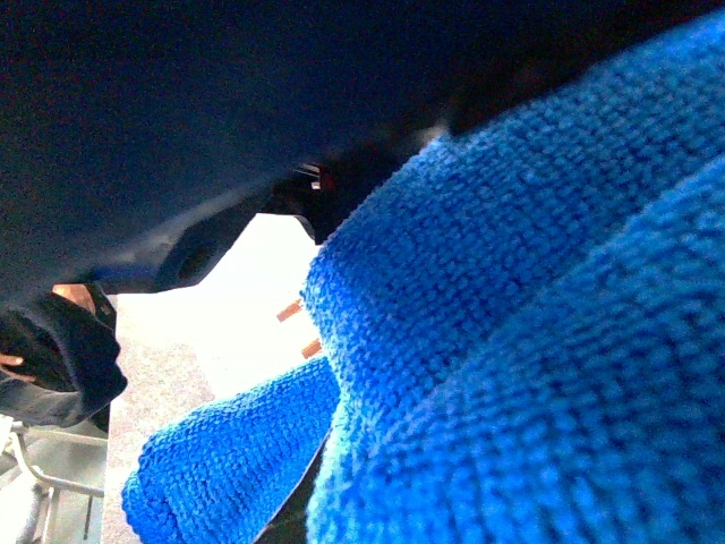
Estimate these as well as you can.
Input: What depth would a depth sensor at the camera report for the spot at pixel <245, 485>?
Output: 104 millimetres
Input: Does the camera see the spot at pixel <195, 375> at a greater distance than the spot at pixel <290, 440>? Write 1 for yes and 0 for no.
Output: 1
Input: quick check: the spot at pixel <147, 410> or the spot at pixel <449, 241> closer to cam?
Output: the spot at pixel <449, 241>
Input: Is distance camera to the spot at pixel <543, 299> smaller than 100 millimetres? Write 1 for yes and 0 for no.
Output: 1
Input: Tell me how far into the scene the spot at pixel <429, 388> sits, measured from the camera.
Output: 57 millimetres
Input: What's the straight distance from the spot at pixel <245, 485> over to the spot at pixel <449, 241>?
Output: 78 millimetres
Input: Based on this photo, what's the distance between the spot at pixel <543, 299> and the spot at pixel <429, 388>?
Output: 18 millimetres
